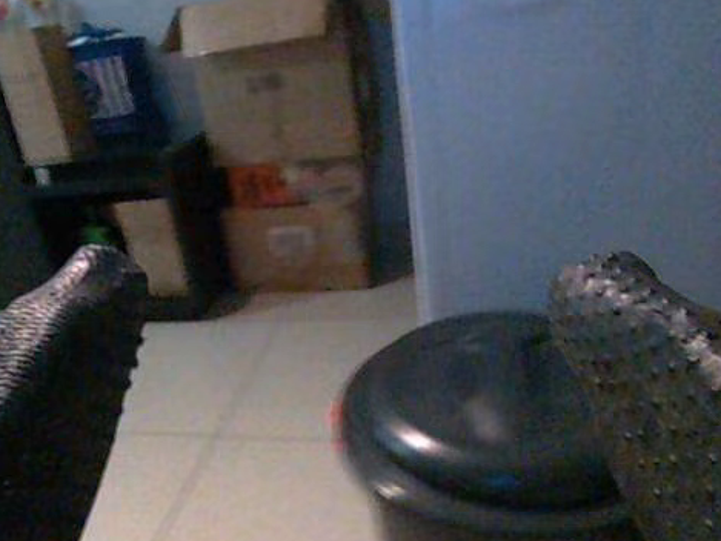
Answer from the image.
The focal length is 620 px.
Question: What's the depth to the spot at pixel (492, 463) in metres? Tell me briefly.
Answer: Seen from the camera, the spot at pixel (492, 463) lies at a depth of 0.604m.

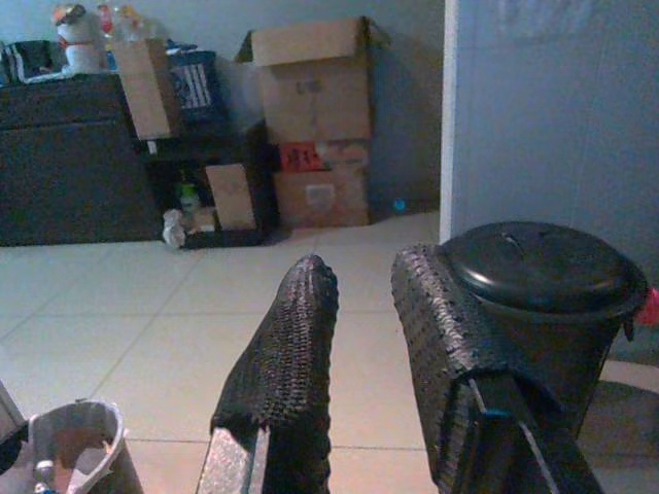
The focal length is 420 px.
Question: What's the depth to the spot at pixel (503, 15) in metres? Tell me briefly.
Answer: Seen from the camera, the spot at pixel (503, 15) lies at a depth of 0.922m.

